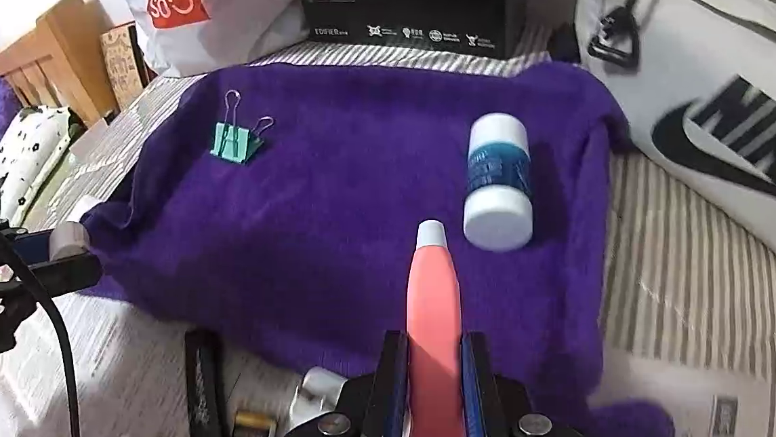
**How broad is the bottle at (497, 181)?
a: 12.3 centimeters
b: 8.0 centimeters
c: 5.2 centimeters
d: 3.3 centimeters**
d: 3.3 centimeters

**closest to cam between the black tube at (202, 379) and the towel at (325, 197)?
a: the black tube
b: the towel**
a: the black tube

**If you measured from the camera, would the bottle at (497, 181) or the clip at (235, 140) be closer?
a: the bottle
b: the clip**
a: the bottle

